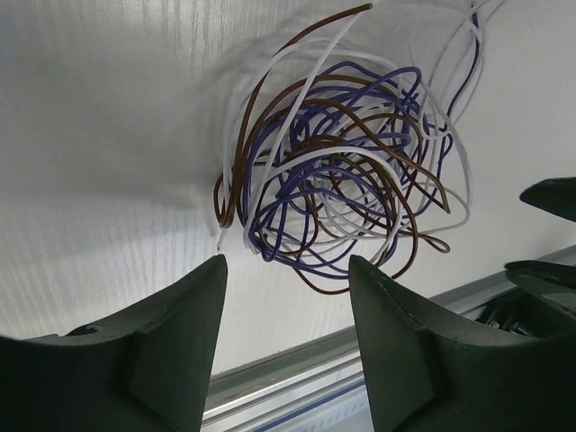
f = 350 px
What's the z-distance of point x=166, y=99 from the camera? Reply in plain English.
Measured from the camera, point x=166, y=99 is 12.6cm away.
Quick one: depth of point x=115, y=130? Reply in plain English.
Point x=115, y=130 is at a depth of 12.3cm.
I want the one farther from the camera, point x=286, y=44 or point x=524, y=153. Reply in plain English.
Of point x=286, y=44 and point x=524, y=153, the more distant from the viewpoint is point x=524, y=153.
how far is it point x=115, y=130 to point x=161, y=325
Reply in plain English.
The real-world distance between point x=115, y=130 and point x=161, y=325 is approximately 7.9cm.
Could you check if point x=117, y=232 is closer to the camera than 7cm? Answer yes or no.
no
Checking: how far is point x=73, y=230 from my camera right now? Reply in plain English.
The depth of point x=73, y=230 is 13.6cm.
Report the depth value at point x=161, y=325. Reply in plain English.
Point x=161, y=325 has a depth from the camera of 7.7cm.
